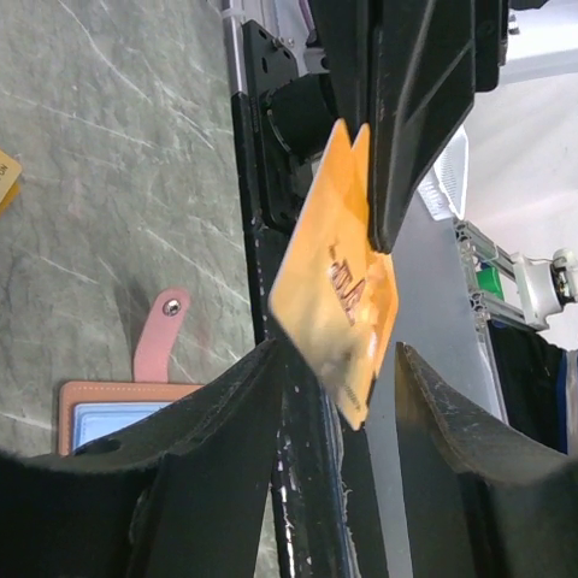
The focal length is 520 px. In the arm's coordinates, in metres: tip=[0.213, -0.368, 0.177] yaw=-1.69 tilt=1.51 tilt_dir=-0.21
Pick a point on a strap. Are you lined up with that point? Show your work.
Strap: at (170, 306)
Spot straight below the gripper: (337, 353)
Gap right in the image ≈ 0.032 m (as if seen from straight overhead; perspective puts the point's pixel left of the landing spot)
Gap up in the image ≈ 0.079 m
Image right, in the arm's axes = (cos(yaw), sin(yaw)) = (cos(-1.69), sin(-1.69)) = (-0.119, -0.993)
Image up, in the arm's axes = (-sin(yaw), cos(yaw)) = (0.993, -0.119)
Move = gap right × image right + gap up × image up = 0.032 × (-0.119, -0.993) + 0.079 × (0.993, -0.119) = (0.075, -0.041) m
Goal = tip + move = (0.213, -0.368) + (0.075, -0.041) = (0.288, -0.409) m
Distance to move = √(0.075² + (-0.041)²) = 0.085 m
Lined up (within 0.02 m)? 0.085 ≥ 0.02, so no
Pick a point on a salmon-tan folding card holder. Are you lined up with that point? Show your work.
Salmon-tan folding card holder: at (102, 406)
Spot straight below the gripper: (337, 353)
Gap right in the image ≈ 0.019 m (as if seen from straight overhead; perspective puts the point's pixel left of the landing spot)
Gap up in the image ≈ 0.021 m (as if seen from straight overhead; perspective puts the point's pixel below the landing spot)
Image right, in the arm's axes = (cos(yaw), sin(yaw)) = (cos(-1.69), sin(-1.69)) = (-0.119, -0.993)
Image up, in the arm's axes = (-sin(yaw), cos(yaw)) = (0.993, -0.119)
Move = gap right × image right + gap up × image up = 0.019 × (-0.119, -0.993) + 0.021 × (0.993, -0.119) = (0.019, -0.021) m
Goal = tip + move = (0.213, -0.368) + (0.019, -0.021) = (0.232, -0.389) m
Distance to move = √(0.019² + (-0.021)²) = 0.028 m
Lined up (within 0.02 m)? 0.028 ≥ 0.02, so no
